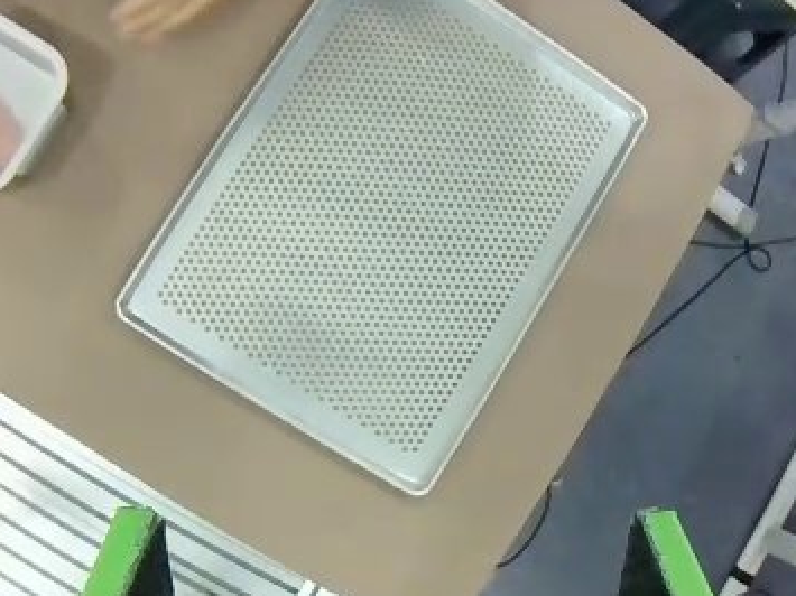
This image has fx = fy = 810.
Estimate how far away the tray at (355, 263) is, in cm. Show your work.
Physical span ≈ 40.8 cm
Edge pixels: (264, 407), (513, 16)
Span in pixels = sqrt((513 - 264)^2 + (407 - 16)^2) = 464 px
Distance from the camera = focal length * physical span / span in pixels = 810 * 40.8 / 464 = 71.2 cm
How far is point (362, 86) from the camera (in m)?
0.680
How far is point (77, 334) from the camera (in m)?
0.647
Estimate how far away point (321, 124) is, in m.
0.674
